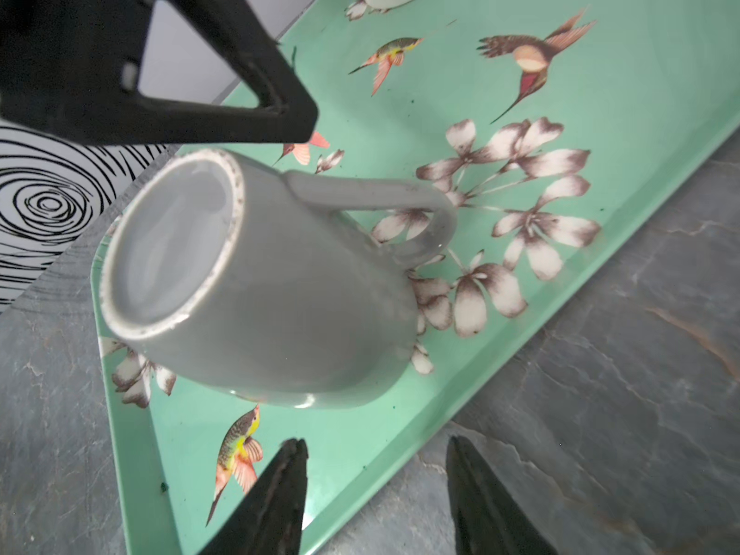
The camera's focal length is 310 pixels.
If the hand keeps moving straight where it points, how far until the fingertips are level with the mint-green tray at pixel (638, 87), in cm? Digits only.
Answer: 11.1
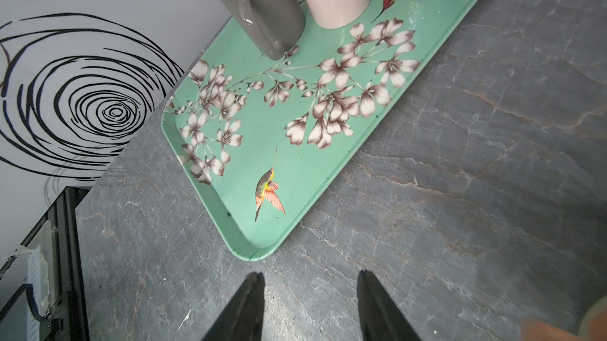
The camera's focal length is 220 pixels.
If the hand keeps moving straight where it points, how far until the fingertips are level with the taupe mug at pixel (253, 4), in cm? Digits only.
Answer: 23.3
